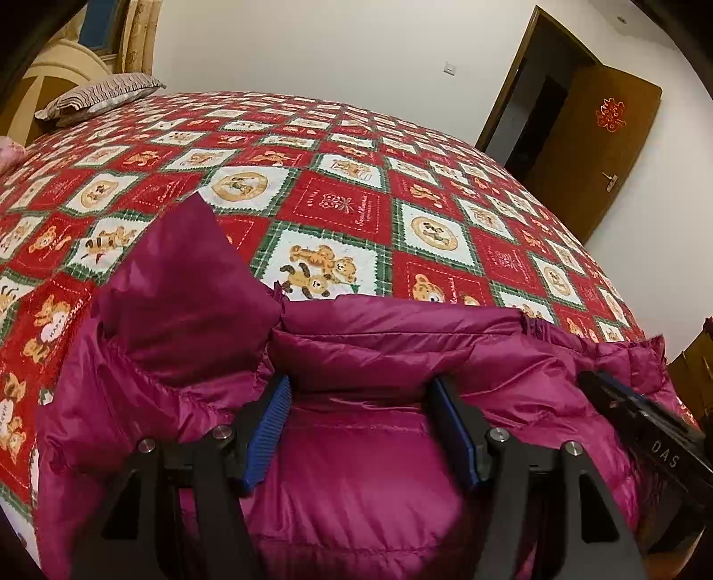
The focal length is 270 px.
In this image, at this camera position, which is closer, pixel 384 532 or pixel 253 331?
pixel 384 532

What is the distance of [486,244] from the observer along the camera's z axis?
29.4 cm

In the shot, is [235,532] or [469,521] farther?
[469,521]

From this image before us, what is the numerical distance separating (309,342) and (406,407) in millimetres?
51

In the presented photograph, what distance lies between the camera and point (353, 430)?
0.340 feet

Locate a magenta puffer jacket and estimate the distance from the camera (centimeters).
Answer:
(365,451), 9.3 centimeters

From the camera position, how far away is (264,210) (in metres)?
0.208

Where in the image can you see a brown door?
[592, 147]

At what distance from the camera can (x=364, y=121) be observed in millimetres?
633

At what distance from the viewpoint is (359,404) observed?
4.50 inches

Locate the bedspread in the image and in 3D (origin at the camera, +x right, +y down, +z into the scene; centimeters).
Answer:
[338,210], at (-2.1, -9.1, 23.9)

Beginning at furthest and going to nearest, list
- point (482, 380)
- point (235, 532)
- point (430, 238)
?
point (430, 238) > point (482, 380) > point (235, 532)

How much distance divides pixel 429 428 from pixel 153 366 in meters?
0.120

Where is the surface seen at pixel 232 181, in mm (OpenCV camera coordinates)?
(-123, -124, 224)

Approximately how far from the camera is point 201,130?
33.0 centimetres

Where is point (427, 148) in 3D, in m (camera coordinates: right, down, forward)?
(0.157, -0.387, 0.567)

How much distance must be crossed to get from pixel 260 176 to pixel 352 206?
0.101 m

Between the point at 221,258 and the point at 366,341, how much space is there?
6.9 centimetres

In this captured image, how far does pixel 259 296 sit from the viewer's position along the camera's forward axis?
0.111m

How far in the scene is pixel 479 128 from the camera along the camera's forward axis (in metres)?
1.540

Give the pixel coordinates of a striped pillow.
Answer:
(102, 96)
